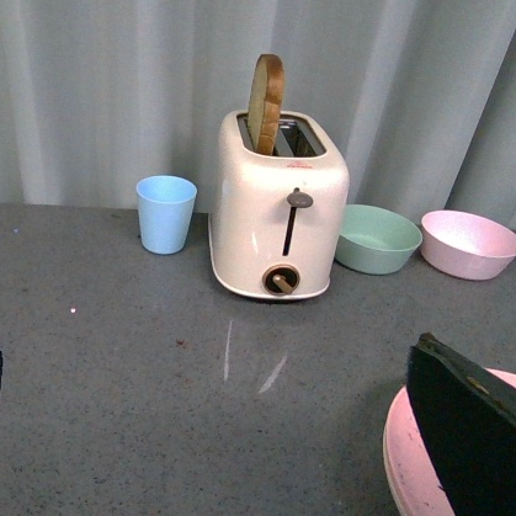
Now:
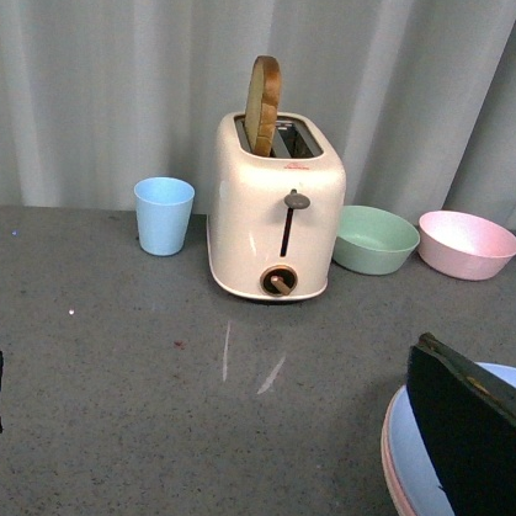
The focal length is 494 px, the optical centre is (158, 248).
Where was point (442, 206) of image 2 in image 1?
[445, 206]
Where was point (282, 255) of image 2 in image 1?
[285, 254]
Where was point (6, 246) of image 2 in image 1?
[8, 244]
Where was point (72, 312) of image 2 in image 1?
[73, 310]
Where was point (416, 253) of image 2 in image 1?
[419, 252]
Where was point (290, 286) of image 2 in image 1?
[292, 285]
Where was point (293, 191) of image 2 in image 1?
[296, 190]
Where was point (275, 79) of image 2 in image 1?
[278, 77]
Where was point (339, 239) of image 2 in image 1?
[341, 238]
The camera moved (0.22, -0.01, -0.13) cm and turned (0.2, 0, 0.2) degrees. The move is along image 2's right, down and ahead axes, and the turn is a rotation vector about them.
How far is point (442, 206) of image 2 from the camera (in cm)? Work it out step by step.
Match in image 1: (445, 206)
Lens distortion: small
Corrected for the turn = (445, 206) rotated by (-0.2, 0, -0.2) degrees = (445, 207)
Shift in x = 445 - 442 = 3 px, too small to triangulate
Depth by eye: about 72.3 cm
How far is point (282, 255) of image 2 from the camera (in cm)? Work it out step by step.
Match in image 1: (285, 254)
Lens distortion: small
Corrected for the turn = (285, 254) rotated by (-0.2, 0, -0.2) degrees = (285, 255)
Shift in x = 285 - 282 = 3 px, too small to triangulate
Depth by eye: about 51.5 cm
